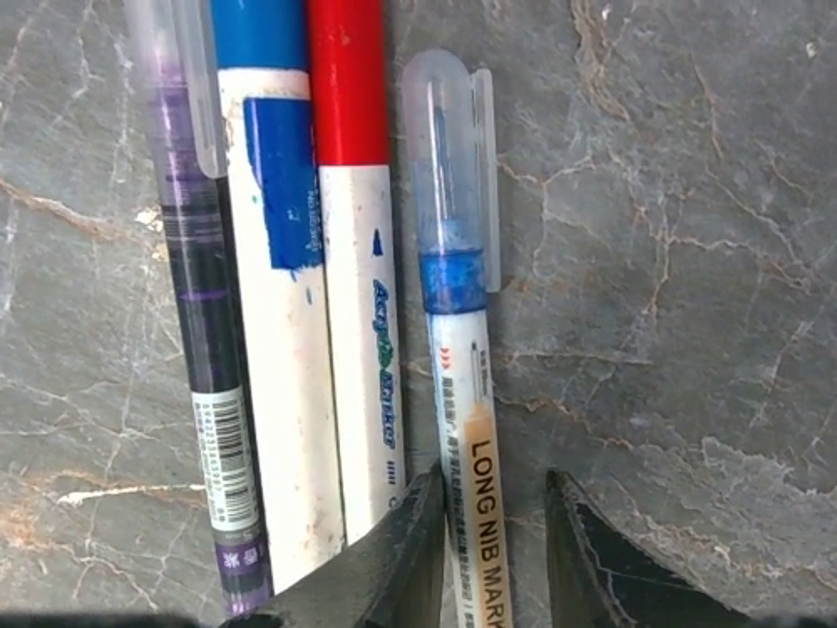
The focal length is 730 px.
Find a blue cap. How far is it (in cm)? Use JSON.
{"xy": [263, 34], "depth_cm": 11.3}
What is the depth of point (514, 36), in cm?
12.4
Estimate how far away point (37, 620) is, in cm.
3.5
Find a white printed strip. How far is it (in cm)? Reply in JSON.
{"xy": [218, 409], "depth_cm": 13.8}
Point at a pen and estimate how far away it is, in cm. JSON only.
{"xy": [446, 96], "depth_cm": 12.2}
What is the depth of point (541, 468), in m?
0.15
